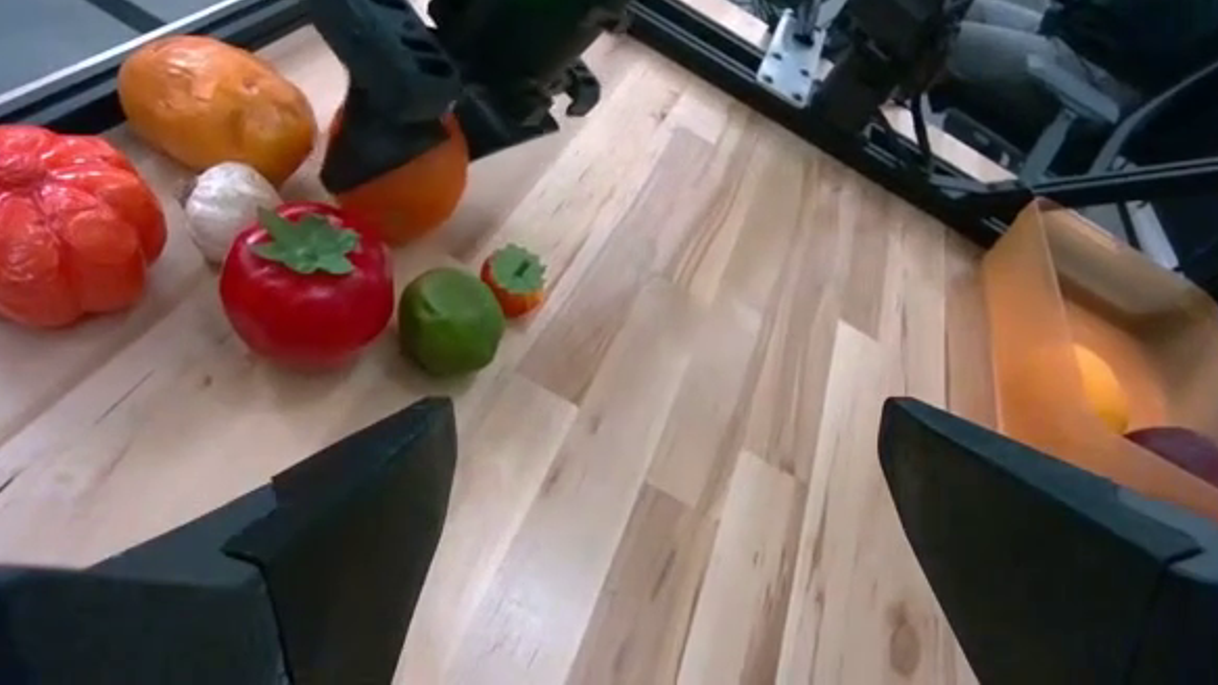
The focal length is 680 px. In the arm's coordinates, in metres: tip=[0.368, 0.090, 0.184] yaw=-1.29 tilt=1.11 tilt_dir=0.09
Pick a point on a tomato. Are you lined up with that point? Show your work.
Tomato: at (306, 274)
Going straight down, the gripper lands: below the image
Error right in the image ≈ -0.089 m
Error up in the image ≈ 0.125 m
Image right, in the arm's axes = (cos(yaw), sin(yaw)) = (cos(-1.29), sin(-1.29)) = (0.277, -0.961)
Image up, in the arm's axes = (-sin(yaw), cos(yaw)) = (0.961, 0.277)
Move = error right × image right + error up × image up = -0.089 × (0.277, -0.961) + 0.125 × (0.961, 0.277) = (0.095, 0.120) m
New position = tip + move = (0.368, 0.090) + (0.095, 0.120) = (0.463, 0.210) m
Distance to move = √(0.095² + 0.120²) = 0.153 m
Lined up (within 0.02 m)? 0.153 ≥ 0.02, so no
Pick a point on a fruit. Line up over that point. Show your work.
Fruit: at (51, 205)
Going straight down, the gripper lands: below the image
Error right in the image ≈ -0.179 m
Error up in the image ≈ 0.131 m
Image right, in the arm's axes = (cos(yaw), sin(yaw)) = (cos(-1.29), sin(-1.29)) = (0.277, -0.961)
Image up, in the arm's axes = (-sin(yaw), cos(yaw)) = (0.961, 0.277)
Move = error right × image right + error up × image up = -0.179 × (0.277, -0.961) + 0.131 × (0.961, 0.277) = (0.076, 0.208) m
New position = tip + move = (0.368, 0.090) + (0.076, 0.208) = (0.444, 0.298) m
Distance to move = √(0.076² + 0.208²) = 0.221 m
Lined up to begin with (within 0.02 m)? 0.221 ≥ 0.02, so no
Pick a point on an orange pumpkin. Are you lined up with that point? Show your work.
Orange pumpkin: at (408, 201)
Going straight down, the gripper lands: below the image
Error right in the image ≈ -0.062 m
Error up in the image ≈ 0.196 m
Image right, in the arm's axes = (cos(yaw), sin(yaw)) = (cos(-1.29), sin(-1.29)) = (0.277, -0.961)
Image up, in the arm's axes = (-sin(yaw), cos(yaw)) = (0.961, 0.277)
Move = error right × image right + error up × image up = -0.062 × (0.277, -0.961) + 0.196 × (0.961, 0.277) = (0.171, 0.114) m
New position = tip + move = (0.368, 0.090) + (0.171, 0.114) = (0.539, 0.204) m
Distance to move = √(0.171² + 0.114²) = 0.206 m
Lined up (within 0.02 m)? 0.206 ≥ 0.02, so no
